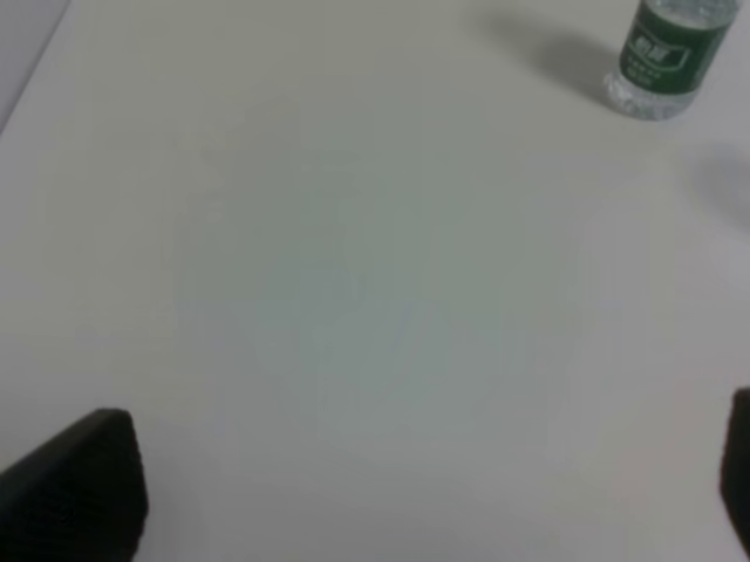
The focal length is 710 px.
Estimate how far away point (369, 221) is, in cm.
41.8
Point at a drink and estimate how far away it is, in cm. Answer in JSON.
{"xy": [645, 104], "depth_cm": 44.6}
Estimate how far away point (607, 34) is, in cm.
50.4
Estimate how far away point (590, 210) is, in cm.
42.1
